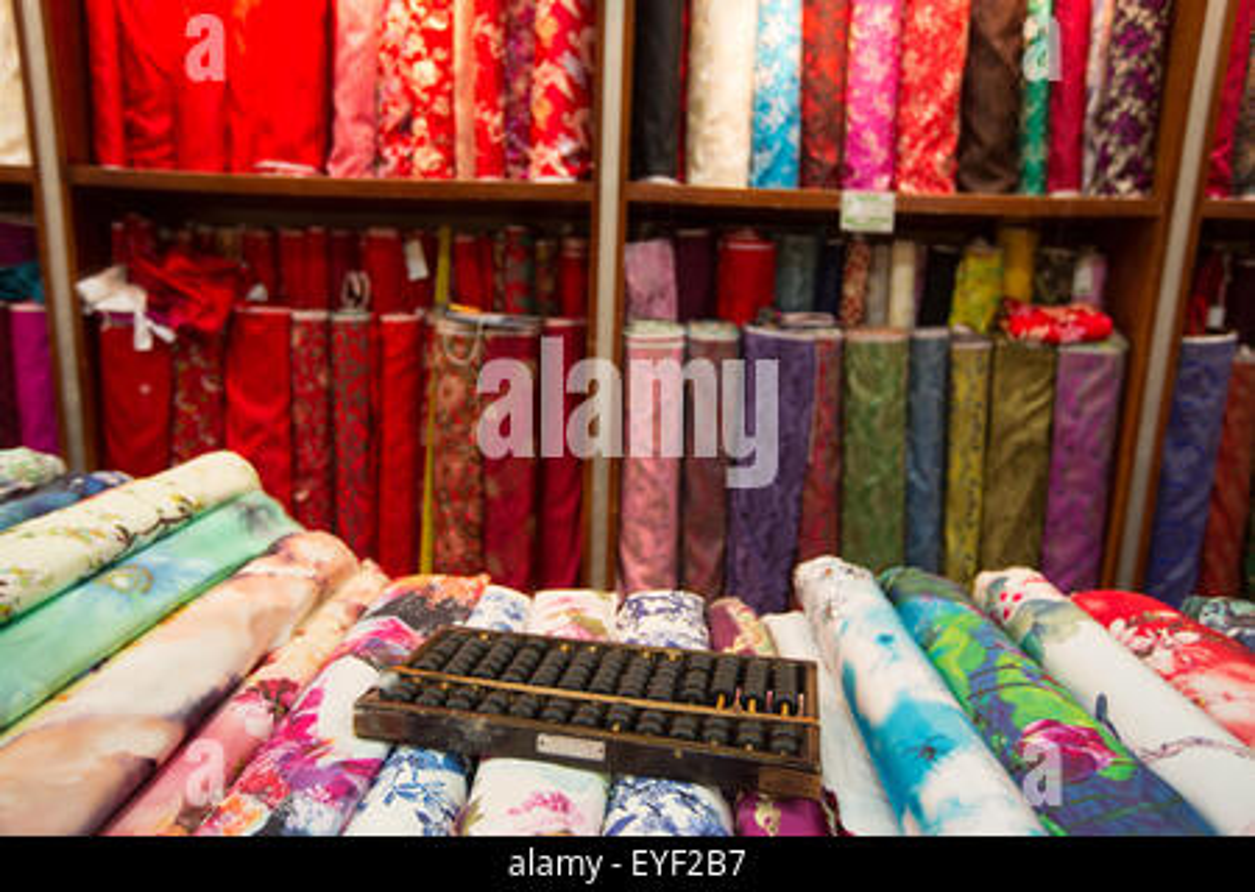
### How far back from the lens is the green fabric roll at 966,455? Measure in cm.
About 314.0 centimeters from the camera.

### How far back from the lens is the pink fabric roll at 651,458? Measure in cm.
About 310.4 centimeters from the camera.

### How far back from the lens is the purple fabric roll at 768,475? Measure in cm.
About 310.4 centimeters from the camera.

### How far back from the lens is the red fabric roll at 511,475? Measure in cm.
About 316.6 centimeters from the camera.

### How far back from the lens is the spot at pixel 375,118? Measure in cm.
About 308.6 centimeters from the camera.

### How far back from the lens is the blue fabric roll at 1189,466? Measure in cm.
About 315.3 centimeters from the camera.

